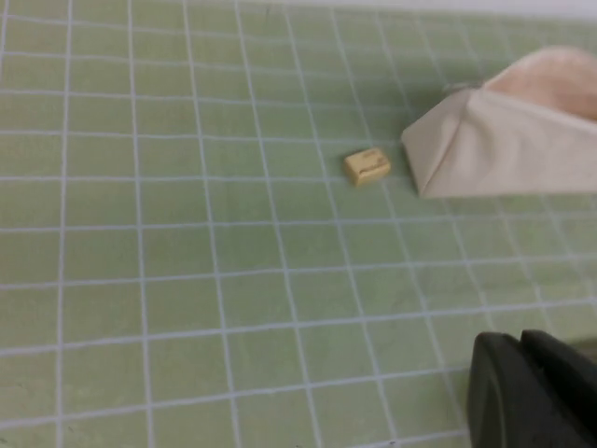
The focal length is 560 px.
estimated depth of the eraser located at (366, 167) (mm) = 463
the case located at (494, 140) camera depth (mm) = 403
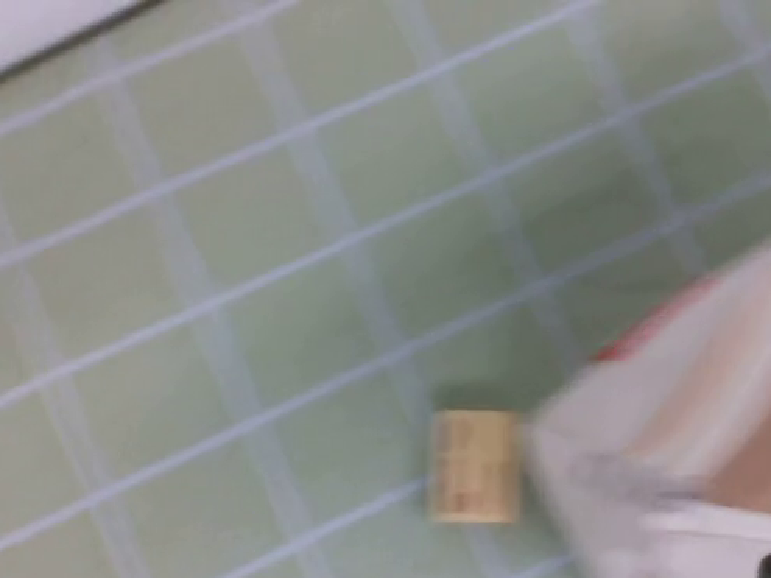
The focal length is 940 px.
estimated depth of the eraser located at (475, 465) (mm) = 292
